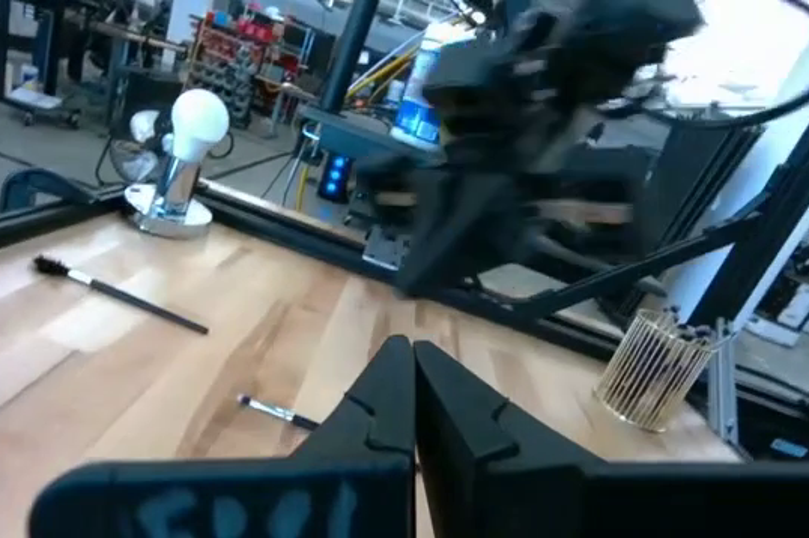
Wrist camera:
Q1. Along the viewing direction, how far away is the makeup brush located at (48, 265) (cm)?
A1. approximately 38.5 cm

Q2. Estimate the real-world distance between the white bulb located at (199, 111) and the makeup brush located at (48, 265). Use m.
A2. approximately 0.217 m

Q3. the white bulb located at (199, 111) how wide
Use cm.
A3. approximately 5.5 cm

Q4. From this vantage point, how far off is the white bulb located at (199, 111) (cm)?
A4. approximately 50.6 cm

